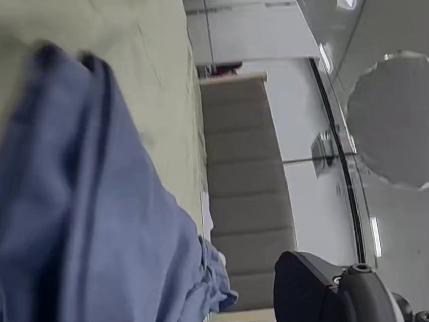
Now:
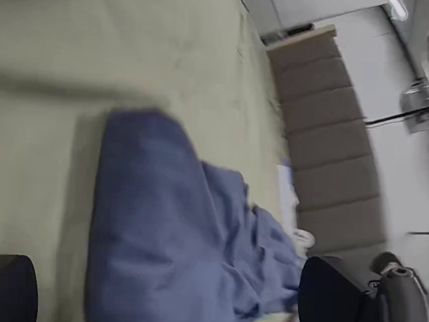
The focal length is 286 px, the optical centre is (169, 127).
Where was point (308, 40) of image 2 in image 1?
[239, 81]
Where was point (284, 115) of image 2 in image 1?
[206, 145]
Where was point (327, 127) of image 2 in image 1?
[244, 161]
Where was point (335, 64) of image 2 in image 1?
[260, 106]
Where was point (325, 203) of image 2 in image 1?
[237, 230]
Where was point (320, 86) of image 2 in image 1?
[243, 124]
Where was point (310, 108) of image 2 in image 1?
[231, 143]
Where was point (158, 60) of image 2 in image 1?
[132, 91]
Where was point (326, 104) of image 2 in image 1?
[246, 141]
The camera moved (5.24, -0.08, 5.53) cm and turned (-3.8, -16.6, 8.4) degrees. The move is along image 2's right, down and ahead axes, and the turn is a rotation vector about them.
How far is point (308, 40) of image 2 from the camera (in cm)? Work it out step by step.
Match in image 1: (239, 81)
Lens distortion: too large to triangulate
Depth by eye: about 124.5 cm
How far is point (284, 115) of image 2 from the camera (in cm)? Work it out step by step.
Match in image 1: (206, 145)
Lens distortion: too large to triangulate
Depth by eye: about 115.5 cm
